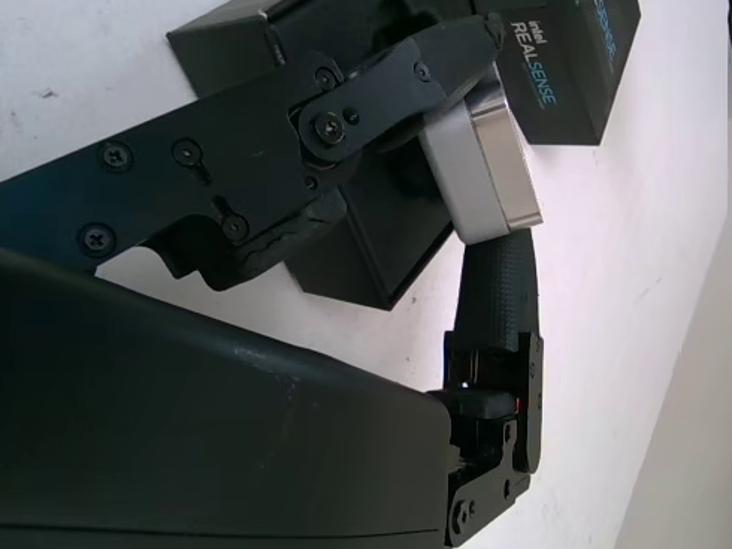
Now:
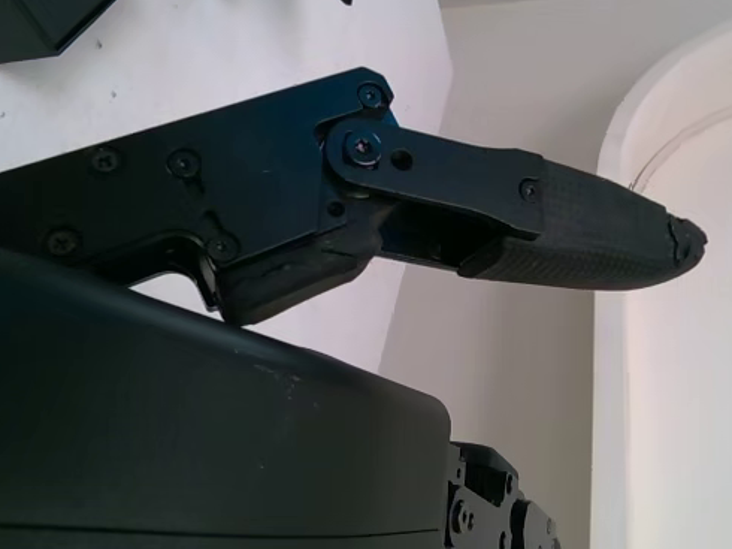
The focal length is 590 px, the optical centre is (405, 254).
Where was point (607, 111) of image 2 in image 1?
out of view
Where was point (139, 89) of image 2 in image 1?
[442, 286]
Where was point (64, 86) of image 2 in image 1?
hidden
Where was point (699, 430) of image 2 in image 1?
out of view
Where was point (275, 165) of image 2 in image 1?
on the gripper
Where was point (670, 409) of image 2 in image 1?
out of view
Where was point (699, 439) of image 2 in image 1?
out of view
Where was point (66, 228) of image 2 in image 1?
on the gripper
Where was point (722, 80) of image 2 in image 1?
out of view
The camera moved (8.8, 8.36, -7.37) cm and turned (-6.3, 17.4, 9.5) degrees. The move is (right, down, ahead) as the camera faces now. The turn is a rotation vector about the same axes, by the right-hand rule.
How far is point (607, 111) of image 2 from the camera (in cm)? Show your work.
Same point in image 1: out of view, so can't triangulate
Depth by eye ≈ 113.5 cm
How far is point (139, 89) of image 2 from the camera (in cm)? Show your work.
Same point in image 1: (442, 286)
Lens distortion: small
Corrected for the turn = (442, 286) rotated by (6.3, -17.4, -9.5) degrees = (260, 229)
Parallax in y = 229 − 89 = 140 px
Pixels from centre = 229 − 254 = -25 px
Depth = (focal length × move down − pixels from centre × move ahead) ÷ parallax = (590 × 8.36 − (-25) × (-7.37)) ÷ 140 = (4932.4 − 184.25) ÷ 140 = 4748.15 ÷ 140 = 33.9 cm
